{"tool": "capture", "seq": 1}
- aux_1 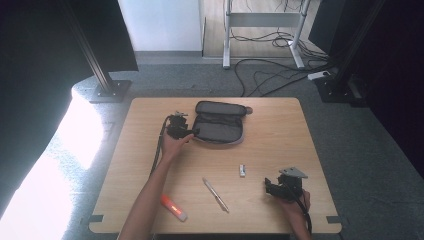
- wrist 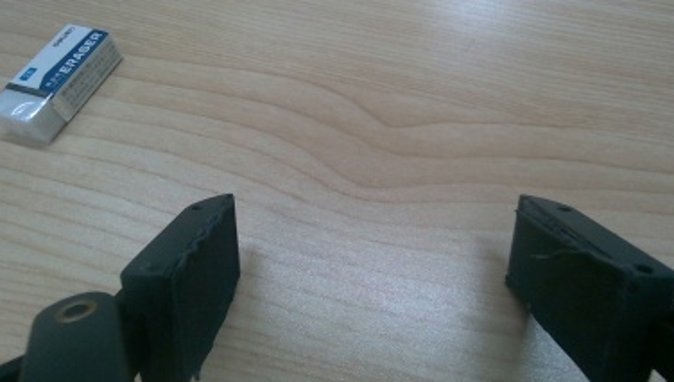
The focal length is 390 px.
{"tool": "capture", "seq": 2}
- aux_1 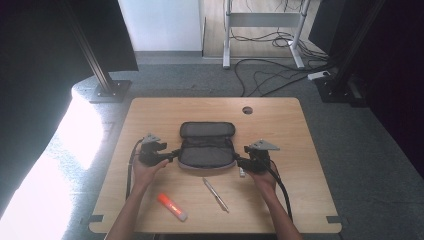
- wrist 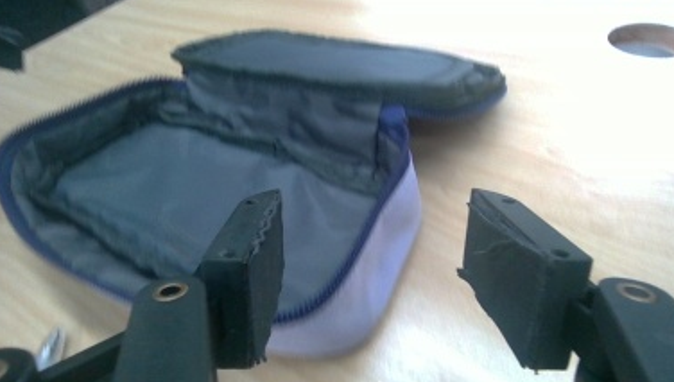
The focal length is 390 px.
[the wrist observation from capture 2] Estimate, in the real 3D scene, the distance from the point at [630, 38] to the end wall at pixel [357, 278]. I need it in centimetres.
28.8

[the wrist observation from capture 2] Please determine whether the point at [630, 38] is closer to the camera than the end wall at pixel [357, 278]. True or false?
false

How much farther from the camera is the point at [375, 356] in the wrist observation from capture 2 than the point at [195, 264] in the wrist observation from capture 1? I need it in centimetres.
8.1

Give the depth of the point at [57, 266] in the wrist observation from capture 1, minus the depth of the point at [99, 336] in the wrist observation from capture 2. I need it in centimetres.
-6.9

